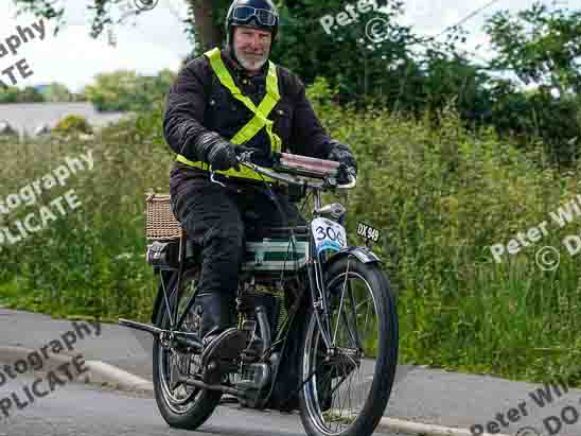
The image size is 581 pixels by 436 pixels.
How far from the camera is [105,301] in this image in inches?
1149

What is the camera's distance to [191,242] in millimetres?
15867

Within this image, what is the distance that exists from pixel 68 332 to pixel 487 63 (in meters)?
17.2

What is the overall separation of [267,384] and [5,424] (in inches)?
111

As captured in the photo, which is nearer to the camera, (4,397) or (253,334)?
(253,334)

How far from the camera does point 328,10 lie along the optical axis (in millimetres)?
42944

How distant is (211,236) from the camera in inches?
580

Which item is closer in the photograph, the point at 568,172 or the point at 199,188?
the point at 199,188

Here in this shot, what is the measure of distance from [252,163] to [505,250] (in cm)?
999

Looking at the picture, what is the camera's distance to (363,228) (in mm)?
13555

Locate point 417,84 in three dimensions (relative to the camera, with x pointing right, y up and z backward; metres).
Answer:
(1.86, 1.96, -41.47)

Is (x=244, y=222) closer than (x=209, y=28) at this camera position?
Yes

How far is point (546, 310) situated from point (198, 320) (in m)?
7.40

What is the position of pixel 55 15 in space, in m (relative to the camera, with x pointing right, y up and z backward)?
(-4.03, 3.48, -48.50)

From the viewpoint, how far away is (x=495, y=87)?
41318 millimetres

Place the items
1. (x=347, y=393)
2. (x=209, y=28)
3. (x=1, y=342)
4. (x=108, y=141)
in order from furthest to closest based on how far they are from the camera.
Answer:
(x=209, y=28) → (x=108, y=141) → (x=1, y=342) → (x=347, y=393)

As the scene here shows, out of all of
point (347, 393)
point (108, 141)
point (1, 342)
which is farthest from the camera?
point (108, 141)

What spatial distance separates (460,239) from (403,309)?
3.57ft

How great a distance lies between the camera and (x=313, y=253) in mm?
14039

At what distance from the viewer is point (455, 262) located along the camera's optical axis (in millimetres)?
23954

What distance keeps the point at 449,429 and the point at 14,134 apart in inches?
1117

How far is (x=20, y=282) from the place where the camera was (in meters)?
32.2

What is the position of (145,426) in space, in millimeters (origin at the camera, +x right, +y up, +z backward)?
(-844, -1218, -16466)
